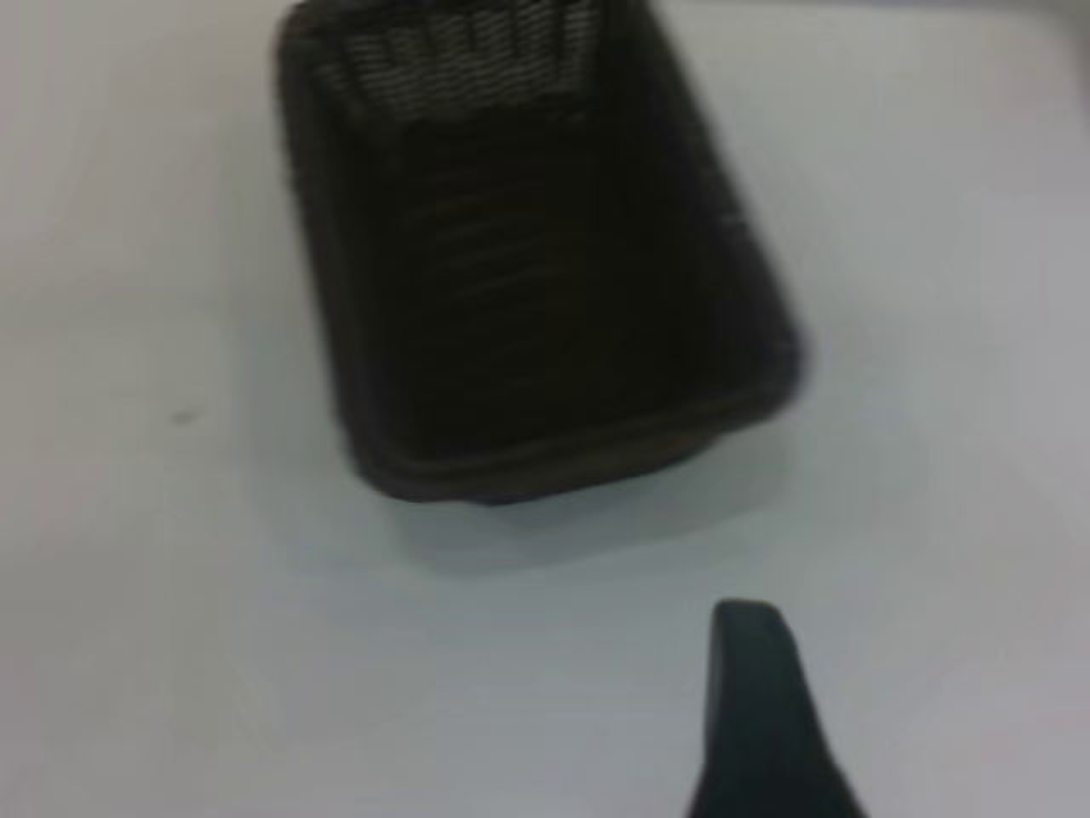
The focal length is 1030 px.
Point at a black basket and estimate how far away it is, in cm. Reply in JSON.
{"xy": [513, 258], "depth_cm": 57.5}
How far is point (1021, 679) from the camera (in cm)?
46.1
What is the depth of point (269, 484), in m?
0.52
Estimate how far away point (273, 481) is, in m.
0.52
